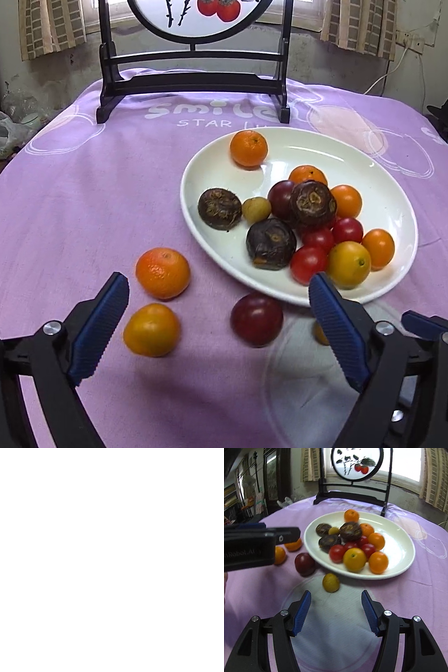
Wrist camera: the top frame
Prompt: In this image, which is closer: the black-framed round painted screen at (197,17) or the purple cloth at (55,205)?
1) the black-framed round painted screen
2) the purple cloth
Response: 2

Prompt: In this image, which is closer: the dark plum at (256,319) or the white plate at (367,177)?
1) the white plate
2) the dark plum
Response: 2

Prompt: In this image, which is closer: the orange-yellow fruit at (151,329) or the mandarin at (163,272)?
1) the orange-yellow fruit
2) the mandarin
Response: 1

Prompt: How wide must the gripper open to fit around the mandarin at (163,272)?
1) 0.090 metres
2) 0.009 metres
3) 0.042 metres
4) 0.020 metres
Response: 3

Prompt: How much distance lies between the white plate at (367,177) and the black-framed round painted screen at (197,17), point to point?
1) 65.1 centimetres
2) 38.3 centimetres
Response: 2

